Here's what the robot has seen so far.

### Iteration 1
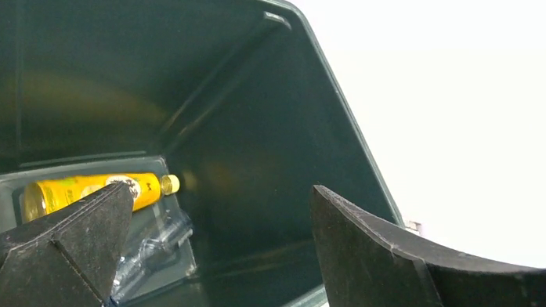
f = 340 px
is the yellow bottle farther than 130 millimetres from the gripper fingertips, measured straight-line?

Yes

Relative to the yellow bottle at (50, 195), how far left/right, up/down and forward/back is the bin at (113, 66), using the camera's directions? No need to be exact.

91 millimetres right, 139 millimetres up and 50 millimetres back


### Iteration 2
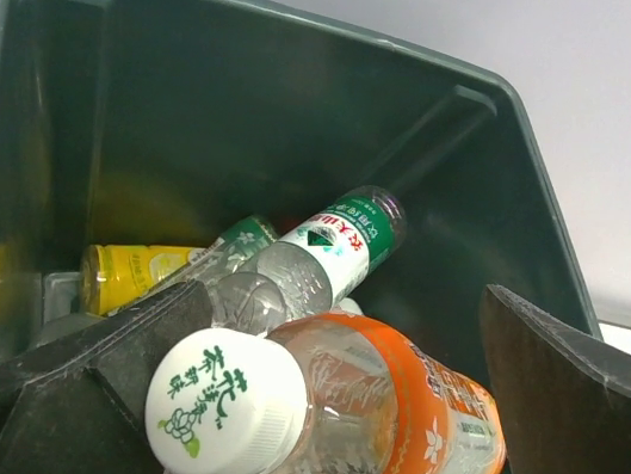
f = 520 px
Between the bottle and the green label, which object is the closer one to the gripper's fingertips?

The bottle

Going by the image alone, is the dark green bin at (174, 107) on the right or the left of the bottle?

Left

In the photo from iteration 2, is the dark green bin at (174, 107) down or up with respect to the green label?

Up

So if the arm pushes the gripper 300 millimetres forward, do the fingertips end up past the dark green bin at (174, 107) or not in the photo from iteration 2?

Yes

